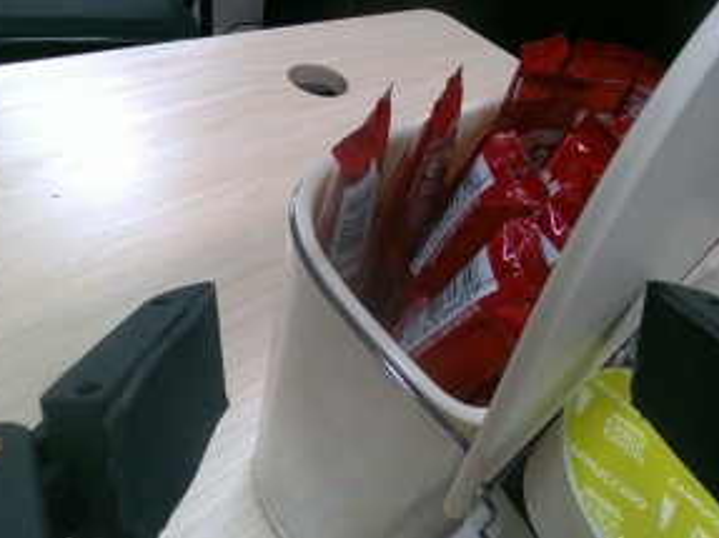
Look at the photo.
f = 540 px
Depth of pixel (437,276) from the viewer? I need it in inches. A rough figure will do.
5 inches, roughly.
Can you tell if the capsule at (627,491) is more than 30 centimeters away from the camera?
Nope.
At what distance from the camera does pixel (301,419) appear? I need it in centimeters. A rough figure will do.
It's about 15 centimeters away.
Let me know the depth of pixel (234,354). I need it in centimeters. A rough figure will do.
Somewhere near 25 centimeters.
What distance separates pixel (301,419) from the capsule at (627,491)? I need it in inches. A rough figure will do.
3 inches or so.
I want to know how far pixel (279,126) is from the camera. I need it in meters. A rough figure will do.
Maybe 0.38 meters.
